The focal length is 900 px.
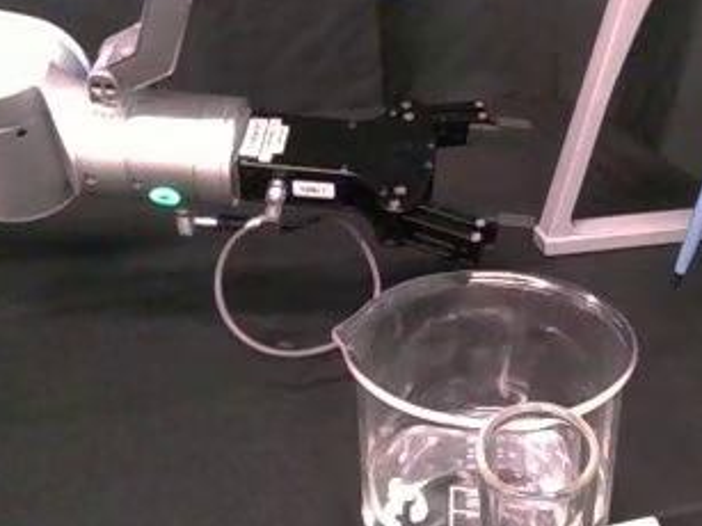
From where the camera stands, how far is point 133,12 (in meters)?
0.844

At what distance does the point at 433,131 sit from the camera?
0.486 metres

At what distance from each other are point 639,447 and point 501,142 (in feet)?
1.419

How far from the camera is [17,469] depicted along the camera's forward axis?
0.433 meters

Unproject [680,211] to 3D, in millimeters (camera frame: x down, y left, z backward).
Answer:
(-38, -239, -632)

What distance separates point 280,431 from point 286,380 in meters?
0.043

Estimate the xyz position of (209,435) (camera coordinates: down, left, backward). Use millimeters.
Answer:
(84, 67, -448)

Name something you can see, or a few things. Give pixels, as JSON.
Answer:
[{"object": "tube", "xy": [536, 522]}]

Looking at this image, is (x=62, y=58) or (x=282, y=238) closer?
(x=62, y=58)

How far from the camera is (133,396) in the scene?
47.9 centimetres

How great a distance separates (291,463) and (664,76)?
676 mm

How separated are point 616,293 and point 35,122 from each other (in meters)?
0.346

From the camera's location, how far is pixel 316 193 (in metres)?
0.459

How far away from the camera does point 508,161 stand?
30.23 inches

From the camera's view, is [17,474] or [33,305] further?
[33,305]

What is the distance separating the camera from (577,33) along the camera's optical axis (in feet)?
2.994

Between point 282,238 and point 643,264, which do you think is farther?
point 282,238

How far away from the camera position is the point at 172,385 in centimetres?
48.8
